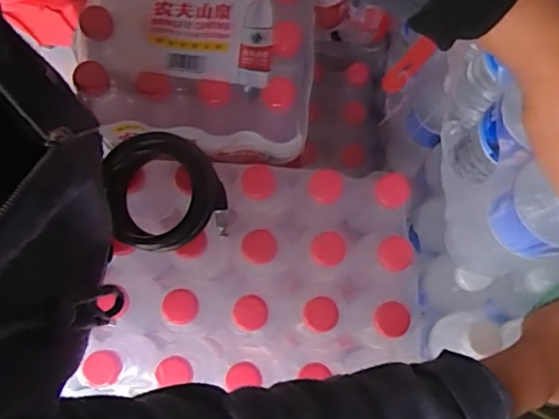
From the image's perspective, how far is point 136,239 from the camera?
46.7cm

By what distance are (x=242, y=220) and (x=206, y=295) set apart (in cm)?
8.7

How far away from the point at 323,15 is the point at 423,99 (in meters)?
0.213

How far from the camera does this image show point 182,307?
19.20 inches

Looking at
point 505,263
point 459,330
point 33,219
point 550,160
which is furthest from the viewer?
point 459,330

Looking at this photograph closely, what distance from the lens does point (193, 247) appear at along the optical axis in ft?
1.630

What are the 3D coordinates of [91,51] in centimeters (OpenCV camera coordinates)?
(-19.6, -16.5, 57.8)

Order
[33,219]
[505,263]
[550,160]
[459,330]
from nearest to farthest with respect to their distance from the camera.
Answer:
[33,219] < [550,160] < [505,263] < [459,330]

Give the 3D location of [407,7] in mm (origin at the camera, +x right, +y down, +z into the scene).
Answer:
(63, -99, 270)

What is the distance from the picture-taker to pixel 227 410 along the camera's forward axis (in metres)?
0.315

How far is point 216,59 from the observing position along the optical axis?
0.538 m

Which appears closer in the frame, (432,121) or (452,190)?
(452,190)

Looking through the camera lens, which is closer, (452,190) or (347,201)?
(452,190)

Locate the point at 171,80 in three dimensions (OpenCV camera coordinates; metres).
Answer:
(-0.105, -0.126, 0.539)

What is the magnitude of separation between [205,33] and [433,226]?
0.301 meters

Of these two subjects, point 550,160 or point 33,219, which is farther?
point 550,160

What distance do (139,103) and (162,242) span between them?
0.179 metres

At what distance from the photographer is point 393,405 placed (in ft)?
1.161

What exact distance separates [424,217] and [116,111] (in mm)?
340

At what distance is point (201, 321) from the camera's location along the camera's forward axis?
0.578 metres

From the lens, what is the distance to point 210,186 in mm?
491

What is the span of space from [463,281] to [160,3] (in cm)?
39.3

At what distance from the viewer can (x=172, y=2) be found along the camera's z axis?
0.549 metres
